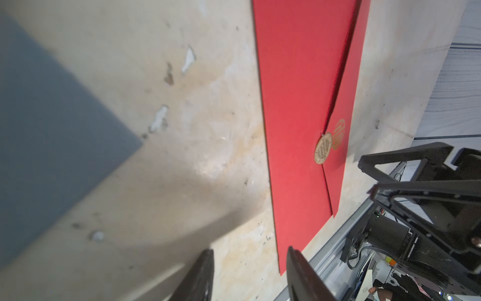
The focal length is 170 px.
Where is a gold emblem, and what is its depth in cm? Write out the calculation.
Pixel: (323, 147)
Edge pixels: (318, 163), (328, 133)
Apparent span = sqrt((328 - 318)^2 + (163 - 133)^2) = 32 px
Real span: about 2.5 cm
Depth = focal length * real span / apparent span = 170 * 2.5 / 32 = 13.3 cm
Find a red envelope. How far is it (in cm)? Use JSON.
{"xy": [309, 33], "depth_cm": 8.9}
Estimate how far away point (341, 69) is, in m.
0.12
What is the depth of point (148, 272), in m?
0.07
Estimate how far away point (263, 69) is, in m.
0.08
